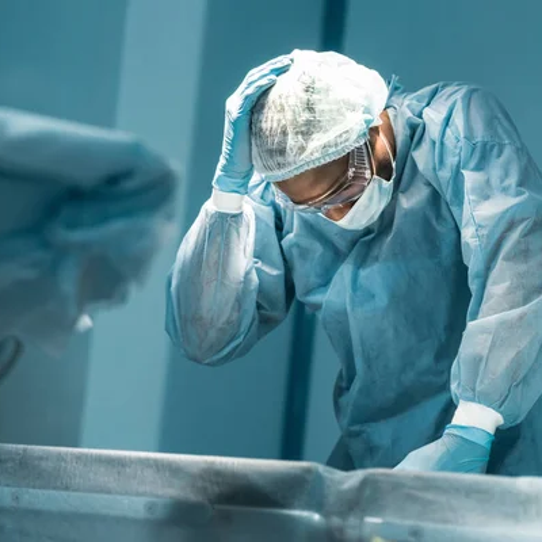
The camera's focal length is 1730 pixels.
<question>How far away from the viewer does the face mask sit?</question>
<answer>About 2.59 meters.</answer>
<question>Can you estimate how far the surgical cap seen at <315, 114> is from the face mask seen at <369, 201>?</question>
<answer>About 0.16 meters.</answer>
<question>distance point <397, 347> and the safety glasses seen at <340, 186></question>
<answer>Estimated: 0.27 meters.</answer>
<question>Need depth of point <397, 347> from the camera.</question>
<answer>2.64 meters, roughly.</answer>
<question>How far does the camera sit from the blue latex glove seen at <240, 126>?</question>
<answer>I'd estimate 2.59 meters.</answer>
